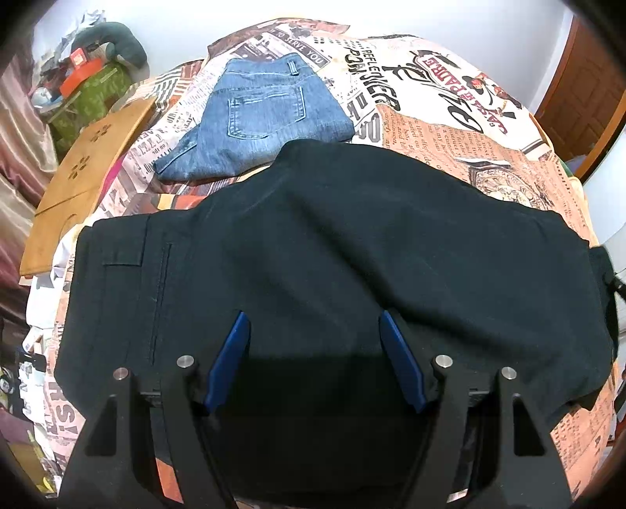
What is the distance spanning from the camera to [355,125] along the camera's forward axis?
25.0 centimetres

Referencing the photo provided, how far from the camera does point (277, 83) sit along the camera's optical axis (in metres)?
0.34

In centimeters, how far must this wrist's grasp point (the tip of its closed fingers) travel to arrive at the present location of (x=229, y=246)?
6.8

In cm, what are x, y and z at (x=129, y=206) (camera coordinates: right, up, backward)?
(-22.0, 5.4, -22.1)

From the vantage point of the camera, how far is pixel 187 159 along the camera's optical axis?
0.829 ft

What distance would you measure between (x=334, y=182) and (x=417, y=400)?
0.13 meters

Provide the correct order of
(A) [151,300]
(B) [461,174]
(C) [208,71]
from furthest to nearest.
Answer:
(C) [208,71] → (B) [461,174] → (A) [151,300]

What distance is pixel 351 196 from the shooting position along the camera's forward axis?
0.462ft

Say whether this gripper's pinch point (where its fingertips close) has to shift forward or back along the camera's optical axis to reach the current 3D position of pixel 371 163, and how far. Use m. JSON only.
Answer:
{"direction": "forward", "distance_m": 0.034}

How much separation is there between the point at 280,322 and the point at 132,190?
0.26m

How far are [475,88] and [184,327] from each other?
2.011 ft

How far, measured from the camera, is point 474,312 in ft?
0.34

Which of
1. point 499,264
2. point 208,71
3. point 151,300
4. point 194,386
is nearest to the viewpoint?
point 194,386

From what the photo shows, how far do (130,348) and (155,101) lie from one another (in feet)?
2.20

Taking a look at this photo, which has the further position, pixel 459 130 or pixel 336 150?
pixel 459 130

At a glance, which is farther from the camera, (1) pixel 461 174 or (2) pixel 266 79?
(2) pixel 266 79

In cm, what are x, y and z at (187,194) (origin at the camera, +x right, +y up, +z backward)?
(-15.2, 7.0, -25.5)

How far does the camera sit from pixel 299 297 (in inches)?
4.88

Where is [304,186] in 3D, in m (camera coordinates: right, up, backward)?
(-0.006, 0.043, -0.151)

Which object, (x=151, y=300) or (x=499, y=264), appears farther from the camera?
(x=151, y=300)

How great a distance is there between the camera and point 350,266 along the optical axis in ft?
0.42

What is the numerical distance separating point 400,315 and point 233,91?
0.41m

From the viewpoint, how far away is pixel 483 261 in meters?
0.12

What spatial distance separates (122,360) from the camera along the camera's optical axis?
0.398 feet

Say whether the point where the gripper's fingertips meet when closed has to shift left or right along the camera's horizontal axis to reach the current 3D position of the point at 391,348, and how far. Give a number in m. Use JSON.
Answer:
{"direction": "right", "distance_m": 0.033}

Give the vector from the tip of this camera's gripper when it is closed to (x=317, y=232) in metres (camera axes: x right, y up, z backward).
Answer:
(0.002, 0.046, -0.003)

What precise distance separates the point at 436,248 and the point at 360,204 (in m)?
0.05
